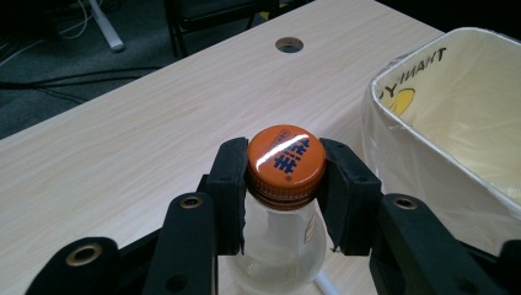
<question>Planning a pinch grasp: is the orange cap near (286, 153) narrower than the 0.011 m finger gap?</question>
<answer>no</answer>
